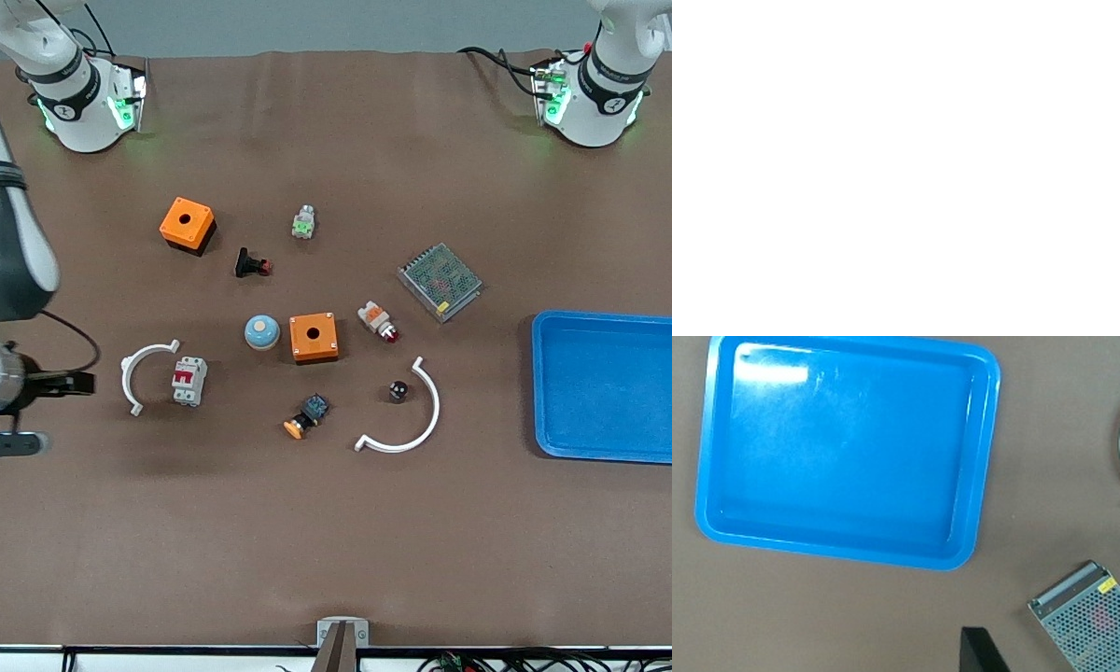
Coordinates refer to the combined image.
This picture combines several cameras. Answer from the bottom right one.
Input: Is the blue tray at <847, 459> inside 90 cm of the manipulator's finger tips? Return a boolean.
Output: True
